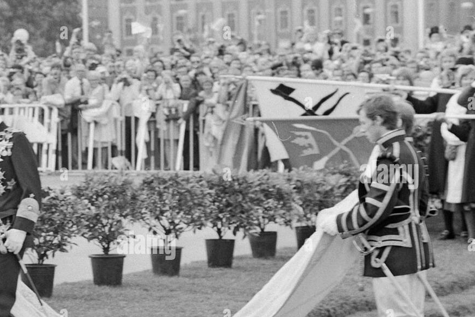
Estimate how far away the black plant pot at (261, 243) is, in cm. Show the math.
Endpoints: (248, 241), (277, 241)
Actual size ≈ 31.1 cm
Size in the image = 277 − 248 = 29 px
Focal length ≈ 1350 px
Distance from the camera = focal length × actual size ÷ size in the image = 1350 × 31.1 ÷ 29 = 1447.8 cm
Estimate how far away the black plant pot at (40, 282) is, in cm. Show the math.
Endpoints: (41, 263), (42, 297)
Actual size ≈ 30.5 cm
Size in the image = √((42 − 41)² + (297 − 263)²) = 34 px
Distance from the camera = focal length × actual size ÷ size in the image = 1350 × 30.5 ÷ 34 = 1211.0 cm
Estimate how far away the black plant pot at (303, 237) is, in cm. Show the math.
Endpoints: (299, 226), (299, 249)
Actual size ≈ 25.4 cm
Size in the image = 249 − 226 = 23 px
Distance from the camera = focal length × actual size ÷ size in the image = 1350 × 25.4 ÷ 23 = 1490.9 cm
